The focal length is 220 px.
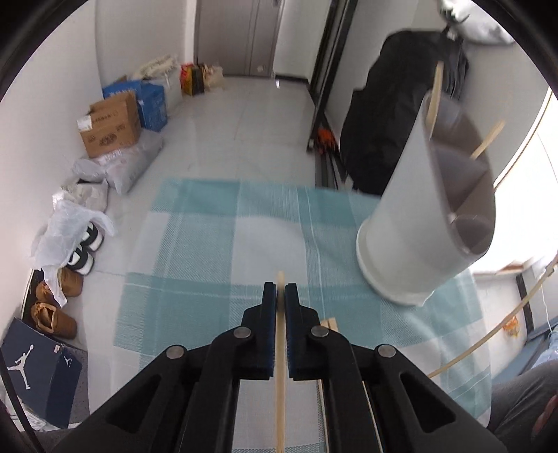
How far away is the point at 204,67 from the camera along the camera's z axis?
126.0 centimetres

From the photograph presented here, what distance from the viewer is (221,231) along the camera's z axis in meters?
0.21

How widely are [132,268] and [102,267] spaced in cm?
60.3

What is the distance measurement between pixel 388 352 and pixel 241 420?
5.12 inches

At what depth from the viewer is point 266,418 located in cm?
12.1

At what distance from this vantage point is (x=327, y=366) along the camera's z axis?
0.202 ft

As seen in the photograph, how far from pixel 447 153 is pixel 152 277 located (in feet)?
0.89

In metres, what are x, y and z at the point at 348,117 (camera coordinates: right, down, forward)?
(0.202, -0.346, 0.524)

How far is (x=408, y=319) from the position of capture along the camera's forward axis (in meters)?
0.18

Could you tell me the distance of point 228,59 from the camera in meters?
1.62

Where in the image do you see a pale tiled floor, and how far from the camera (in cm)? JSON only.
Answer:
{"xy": [243, 115], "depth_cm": 121.2}

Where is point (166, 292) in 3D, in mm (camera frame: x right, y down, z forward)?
(-97, 48, 166)

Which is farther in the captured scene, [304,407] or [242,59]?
[242,59]

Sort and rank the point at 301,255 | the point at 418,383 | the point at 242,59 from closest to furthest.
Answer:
the point at 418,383 → the point at 301,255 → the point at 242,59

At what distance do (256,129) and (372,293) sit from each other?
3.815ft

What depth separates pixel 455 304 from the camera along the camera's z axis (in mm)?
199

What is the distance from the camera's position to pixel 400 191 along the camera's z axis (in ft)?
0.46

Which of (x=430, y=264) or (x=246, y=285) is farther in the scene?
(x=246, y=285)
